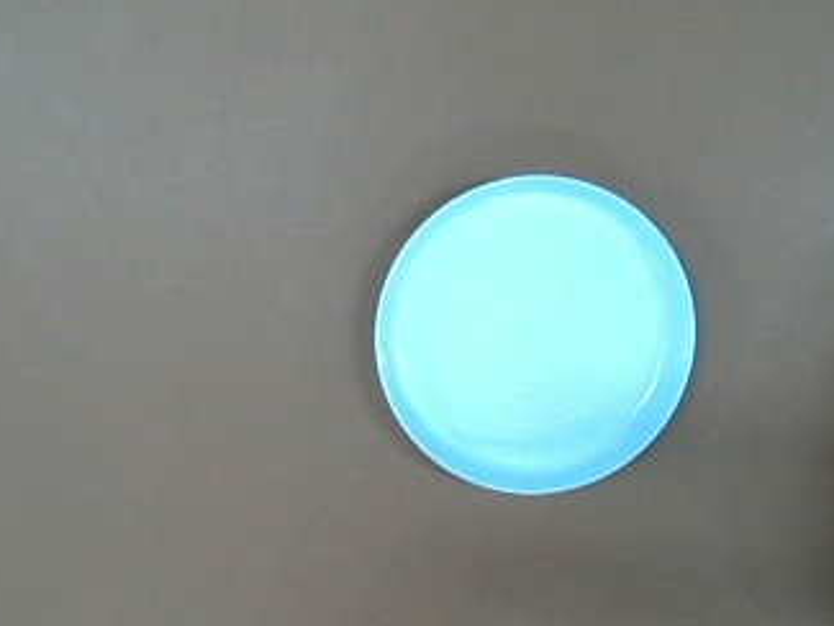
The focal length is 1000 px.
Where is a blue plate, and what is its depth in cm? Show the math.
Pixel: (537, 306)
Endpoints: (375, 334), (694, 334)
Size in pixels = 694 - 375 = 319 px
True size ≈ 18.5 cm
Depth = focal length × true size / size in pixels = 1000 × 18.5 / 319 = 58.0 cm
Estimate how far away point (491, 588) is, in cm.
62.4
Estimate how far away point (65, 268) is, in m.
0.596
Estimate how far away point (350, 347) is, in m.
0.600
